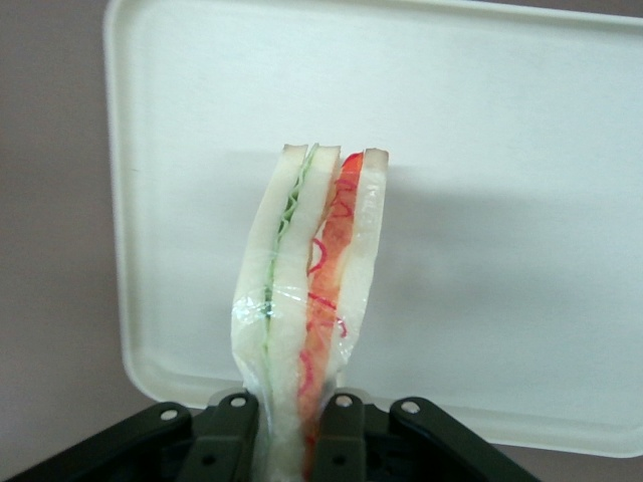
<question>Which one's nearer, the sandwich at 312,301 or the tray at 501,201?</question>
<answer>the sandwich</answer>
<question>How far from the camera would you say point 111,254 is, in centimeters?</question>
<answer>25.4 centimeters</answer>
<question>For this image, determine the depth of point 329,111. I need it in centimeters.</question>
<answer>21.8 centimeters</answer>
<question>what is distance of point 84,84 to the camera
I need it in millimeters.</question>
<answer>223 millimeters</answer>
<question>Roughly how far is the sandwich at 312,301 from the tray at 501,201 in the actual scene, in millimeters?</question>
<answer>158 millimeters</answer>
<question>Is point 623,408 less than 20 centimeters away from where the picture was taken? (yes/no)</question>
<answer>no</answer>
